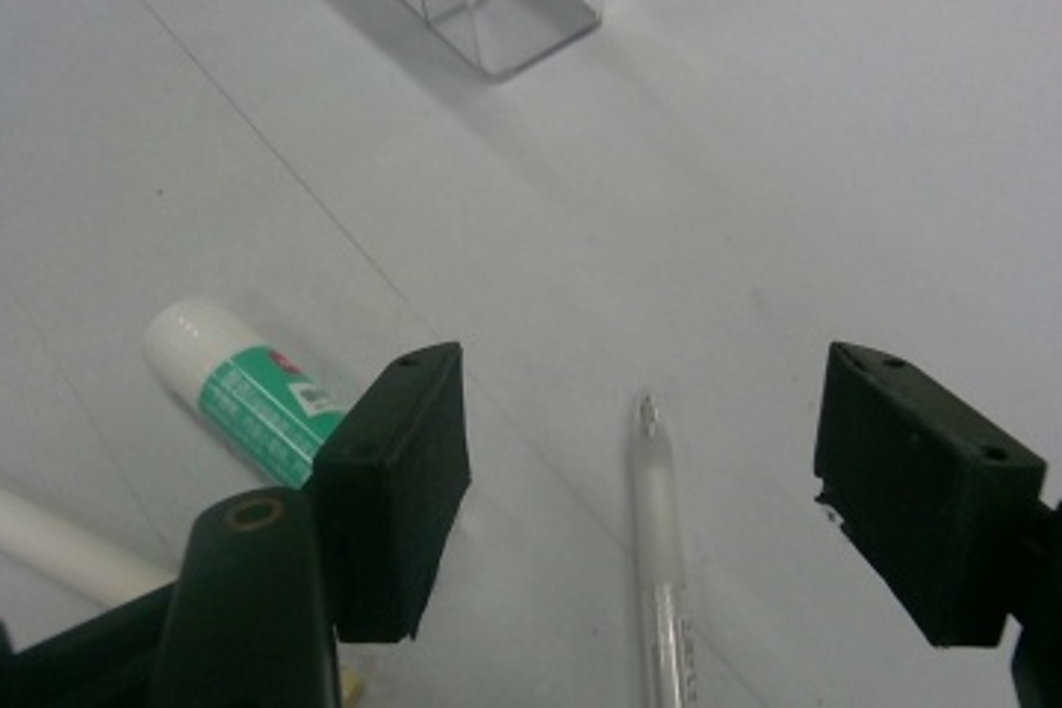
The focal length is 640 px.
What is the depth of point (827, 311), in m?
0.206
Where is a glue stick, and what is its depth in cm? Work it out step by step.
Pixel: (240, 390)
Edge pixels: (207, 425), (272, 349)
Size in pixels = √((272 − 207)² + (425 − 349)²) = 100 px
Actual size ≈ 2.6 cm
Depth = focal length × actual size ÷ size in pixels = 640 × 2.6 ÷ 100 = 16.6 cm
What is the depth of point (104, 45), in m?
0.251
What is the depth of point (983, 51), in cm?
25.8
